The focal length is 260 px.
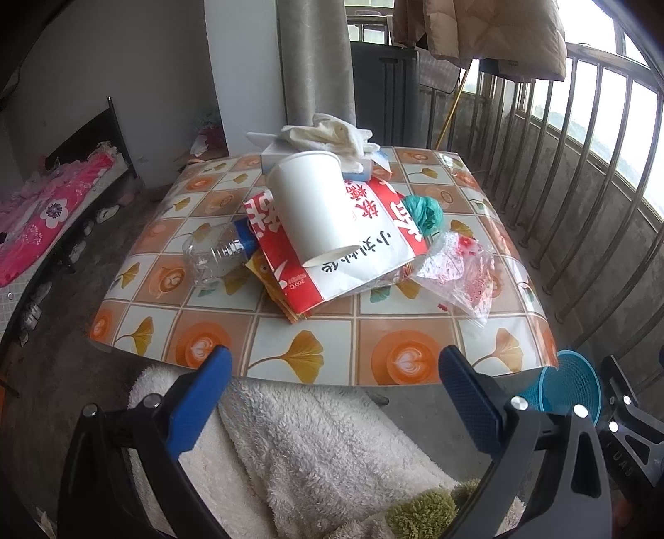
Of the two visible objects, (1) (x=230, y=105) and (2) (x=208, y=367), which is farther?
(1) (x=230, y=105)

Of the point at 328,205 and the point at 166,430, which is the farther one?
the point at 328,205

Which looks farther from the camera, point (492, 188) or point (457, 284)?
point (492, 188)

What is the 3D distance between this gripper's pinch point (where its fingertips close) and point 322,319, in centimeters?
10.9

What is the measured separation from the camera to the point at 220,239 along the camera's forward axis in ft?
0.82

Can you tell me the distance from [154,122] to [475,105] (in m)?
2.20

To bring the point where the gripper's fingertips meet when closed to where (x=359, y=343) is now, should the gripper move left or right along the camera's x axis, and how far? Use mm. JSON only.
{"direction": "right", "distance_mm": 24}

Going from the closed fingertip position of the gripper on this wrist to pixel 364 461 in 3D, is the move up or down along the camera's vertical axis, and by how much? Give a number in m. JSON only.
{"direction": "down", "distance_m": 0.114}

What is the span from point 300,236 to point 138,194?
7.521 feet

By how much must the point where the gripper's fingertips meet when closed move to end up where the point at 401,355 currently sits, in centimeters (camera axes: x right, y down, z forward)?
(6.0, 3.3, 7.9)

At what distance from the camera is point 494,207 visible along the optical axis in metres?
1.20

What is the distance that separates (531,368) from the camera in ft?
0.59

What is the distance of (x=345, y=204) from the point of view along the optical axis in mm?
201

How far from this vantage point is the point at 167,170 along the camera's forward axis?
1.55 metres

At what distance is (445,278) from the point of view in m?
0.24

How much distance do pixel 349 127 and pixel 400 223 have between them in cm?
11.8

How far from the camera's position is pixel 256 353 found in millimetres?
216

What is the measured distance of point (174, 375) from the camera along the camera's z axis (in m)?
0.21

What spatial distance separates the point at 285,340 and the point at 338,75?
3.036ft

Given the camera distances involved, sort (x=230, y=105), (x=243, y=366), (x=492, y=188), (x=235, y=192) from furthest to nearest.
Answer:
(x=492, y=188)
(x=230, y=105)
(x=235, y=192)
(x=243, y=366)

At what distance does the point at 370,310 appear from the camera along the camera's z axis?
24.4 centimetres

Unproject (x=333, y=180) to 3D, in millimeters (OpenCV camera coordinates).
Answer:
(1, -78, 193)

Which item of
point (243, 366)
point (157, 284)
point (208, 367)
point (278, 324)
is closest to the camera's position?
point (208, 367)

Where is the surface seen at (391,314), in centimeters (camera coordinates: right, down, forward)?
(5.7, 3.4, 24.0)

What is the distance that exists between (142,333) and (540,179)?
1.40 meters

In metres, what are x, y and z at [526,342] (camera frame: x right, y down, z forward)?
(0.199, 0.065, 0.200)

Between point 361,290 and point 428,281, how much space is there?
6.7 cm
